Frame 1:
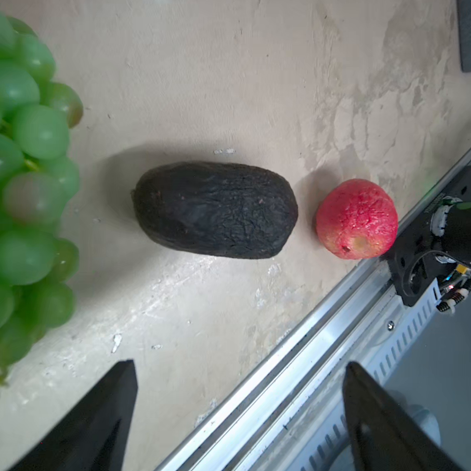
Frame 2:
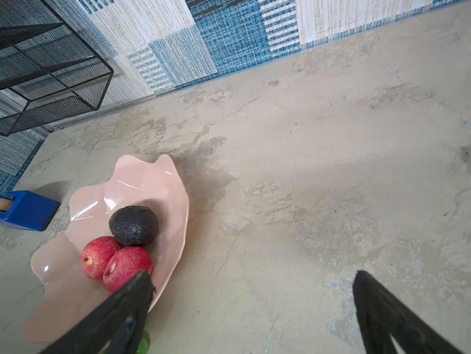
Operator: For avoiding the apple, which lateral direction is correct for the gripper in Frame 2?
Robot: right
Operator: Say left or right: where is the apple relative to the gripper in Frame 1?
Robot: right
